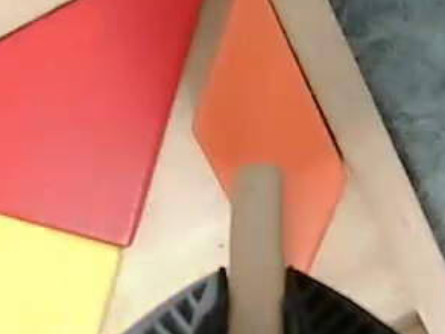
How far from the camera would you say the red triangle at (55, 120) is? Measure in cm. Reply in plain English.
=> The red triangle at (55, 120) sits 13.2 cm from the camera.
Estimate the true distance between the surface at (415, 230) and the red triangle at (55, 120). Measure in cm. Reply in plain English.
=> The distance separating the surface at (415, 230) and the red triangle at (55, 120) is roughly 7.2 cm.
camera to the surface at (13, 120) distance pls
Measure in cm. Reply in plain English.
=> In camera coordinates, the surface at (13, 120) has a depth of 13.3 cm.
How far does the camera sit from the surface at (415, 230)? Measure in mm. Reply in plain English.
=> The distance between the lens and the surface at (415, 230) is 133 mm.
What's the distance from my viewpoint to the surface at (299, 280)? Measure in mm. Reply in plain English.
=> Measured from the camera, the surface at (299, 280) is 118 mm away.
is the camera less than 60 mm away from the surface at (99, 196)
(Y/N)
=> N
